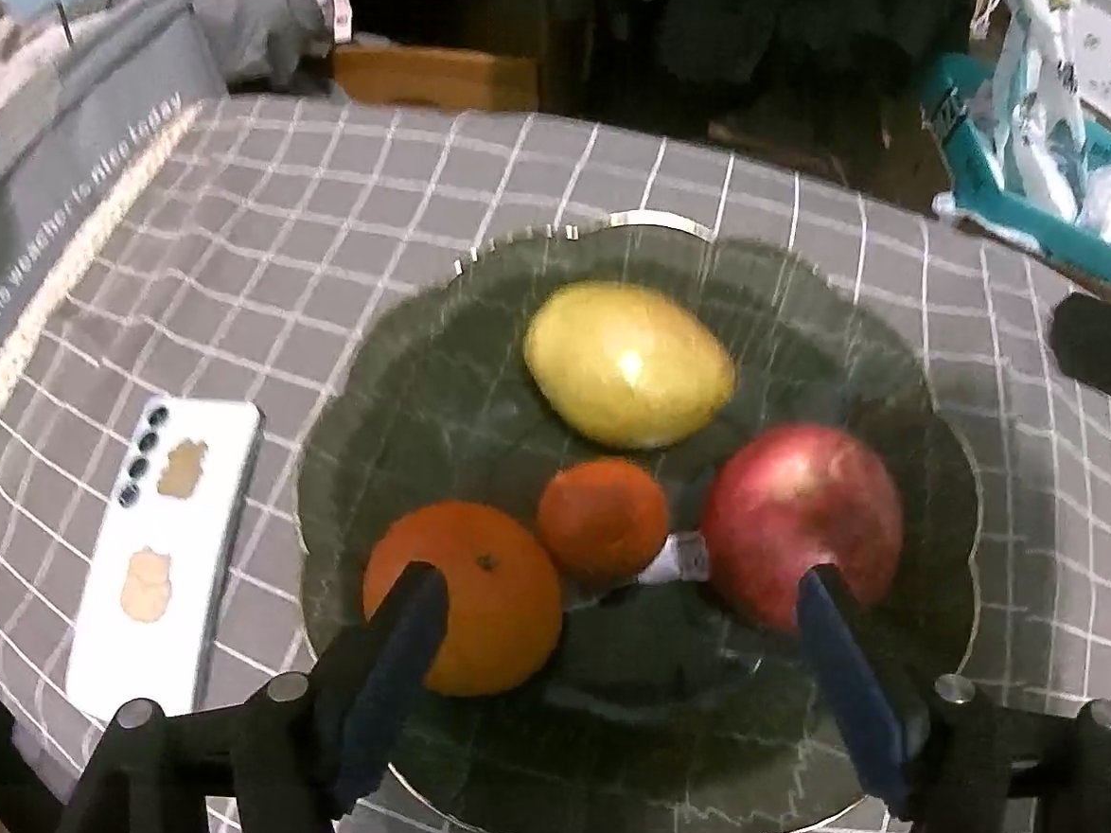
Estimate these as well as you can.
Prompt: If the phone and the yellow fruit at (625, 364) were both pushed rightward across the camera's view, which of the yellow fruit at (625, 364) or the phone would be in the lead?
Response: the yellow fruit

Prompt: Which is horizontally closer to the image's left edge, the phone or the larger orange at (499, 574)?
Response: the phone

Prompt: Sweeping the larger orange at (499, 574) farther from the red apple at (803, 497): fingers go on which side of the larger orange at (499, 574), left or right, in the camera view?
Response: right

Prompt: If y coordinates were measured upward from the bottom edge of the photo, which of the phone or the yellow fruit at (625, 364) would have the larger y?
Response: the yellow fruit

